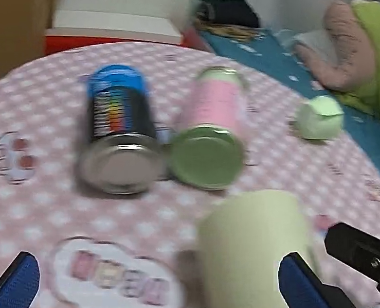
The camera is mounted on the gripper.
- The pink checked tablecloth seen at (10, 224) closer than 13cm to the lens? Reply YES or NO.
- NO
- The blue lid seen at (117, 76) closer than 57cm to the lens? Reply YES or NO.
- YES
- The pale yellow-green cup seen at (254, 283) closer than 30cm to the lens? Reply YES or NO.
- YES
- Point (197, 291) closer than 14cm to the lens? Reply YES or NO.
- NO
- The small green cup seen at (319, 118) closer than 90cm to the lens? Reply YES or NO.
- YES
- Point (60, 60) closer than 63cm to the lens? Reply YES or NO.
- YES
